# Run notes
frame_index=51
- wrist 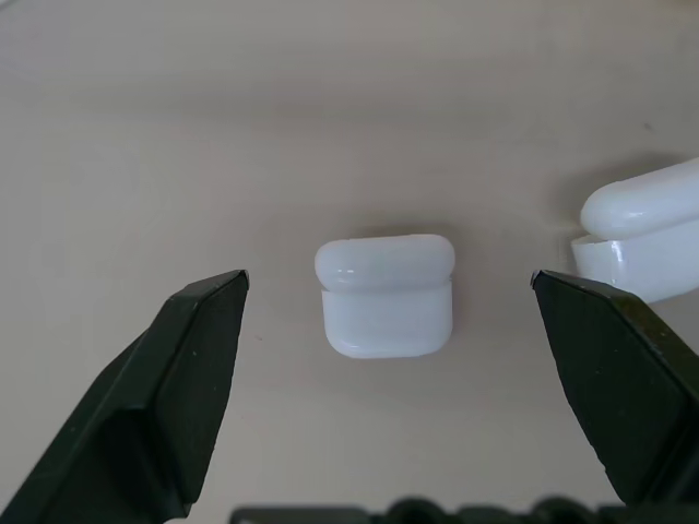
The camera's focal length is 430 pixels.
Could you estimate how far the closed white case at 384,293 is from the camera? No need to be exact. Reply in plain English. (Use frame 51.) Seen from the camera, the closed white case at 384,293 lies at a depth of 14 cm.
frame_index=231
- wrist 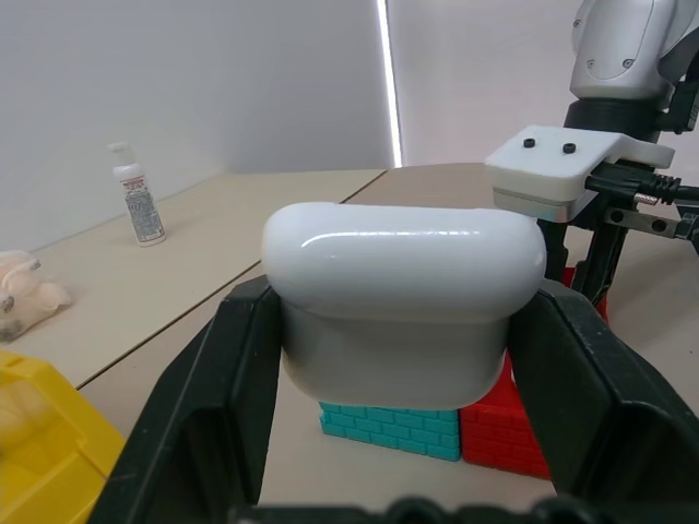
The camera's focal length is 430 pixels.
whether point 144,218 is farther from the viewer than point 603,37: Yes
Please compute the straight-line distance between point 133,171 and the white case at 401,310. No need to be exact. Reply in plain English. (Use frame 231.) The direct distance between point 133,171 and the white case at 401,310 works out to 56 cm.
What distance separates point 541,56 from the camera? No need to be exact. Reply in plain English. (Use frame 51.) Point 541,56 sits 15 cm from the camera.
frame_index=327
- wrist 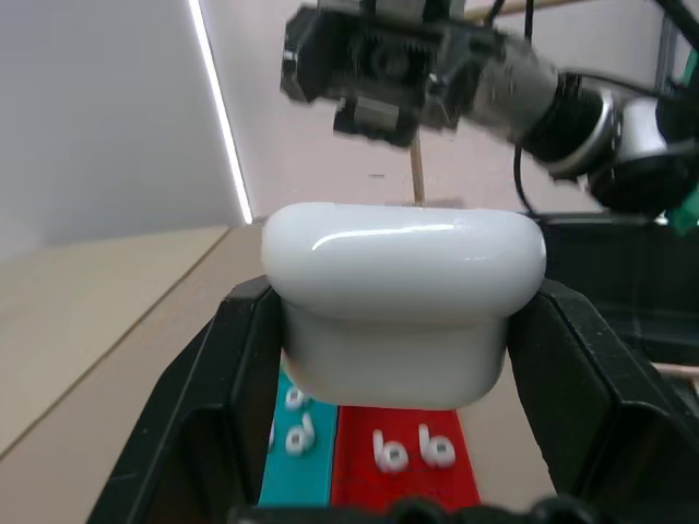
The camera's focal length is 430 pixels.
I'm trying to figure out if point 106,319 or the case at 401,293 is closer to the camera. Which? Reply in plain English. Measured from the camera, the closer of point 106,319 and the case at 401,293 is the case at 401,293.
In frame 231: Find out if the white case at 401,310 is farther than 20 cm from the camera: No
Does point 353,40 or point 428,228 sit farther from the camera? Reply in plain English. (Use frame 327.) Of point 353,40 and point 428,228, the camera is farther from point 353,40.
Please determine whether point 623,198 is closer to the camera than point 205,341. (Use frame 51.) No
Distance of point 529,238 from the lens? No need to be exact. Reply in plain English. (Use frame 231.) Point 529,238 has a depth from the camera of 8 cm.
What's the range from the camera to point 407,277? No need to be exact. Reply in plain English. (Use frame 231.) In camera coordinates, point 407,277 has a depth of 8 cm.
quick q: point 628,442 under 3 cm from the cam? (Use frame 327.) No
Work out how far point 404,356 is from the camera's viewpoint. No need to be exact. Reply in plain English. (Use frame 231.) Judging by eye, point 404,356 is 9 cm from the camera.
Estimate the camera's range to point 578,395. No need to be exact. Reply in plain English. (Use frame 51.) The depth of point 578,395 is 8 cm.
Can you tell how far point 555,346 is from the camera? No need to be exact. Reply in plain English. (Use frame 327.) Looking through the camera, point 555,346 is about 7 cm away.
